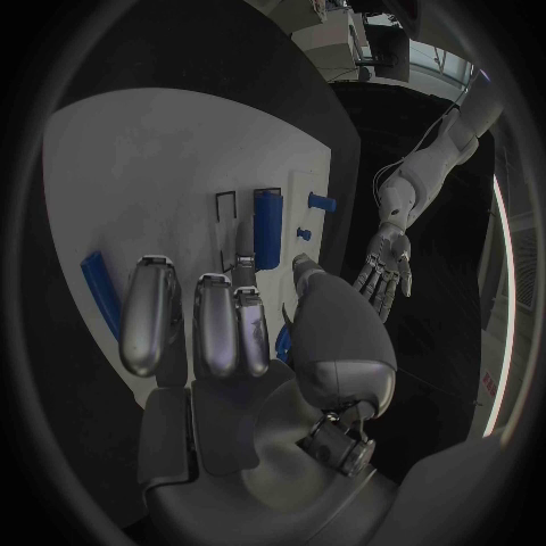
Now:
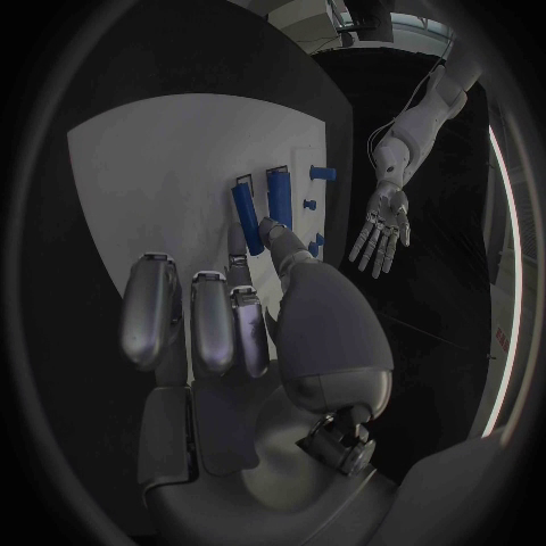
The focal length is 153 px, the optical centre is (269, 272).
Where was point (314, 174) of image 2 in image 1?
[313, 202]
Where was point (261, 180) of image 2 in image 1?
[247, 200]
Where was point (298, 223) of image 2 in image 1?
[289, 252]
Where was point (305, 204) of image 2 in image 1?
[299, 232]
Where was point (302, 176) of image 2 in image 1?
[298, 202]
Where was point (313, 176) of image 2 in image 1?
[311, 204]
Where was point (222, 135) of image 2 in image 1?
[207, 141]
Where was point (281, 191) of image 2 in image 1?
[269, 217]
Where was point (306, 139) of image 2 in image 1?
[308, 163]
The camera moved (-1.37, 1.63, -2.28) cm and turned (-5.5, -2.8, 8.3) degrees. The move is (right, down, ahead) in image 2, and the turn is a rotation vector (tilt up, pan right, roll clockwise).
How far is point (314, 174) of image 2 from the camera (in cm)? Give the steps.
In image 1: (313, 202)
Lens distortion: too large to triangulate
Depth by eye ≈ 24.0 cm
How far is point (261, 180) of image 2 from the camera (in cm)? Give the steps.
In image 1: (247, 200)
Lens distortion: too large to triangulate
Depth by eye ≈ 16.8 cm
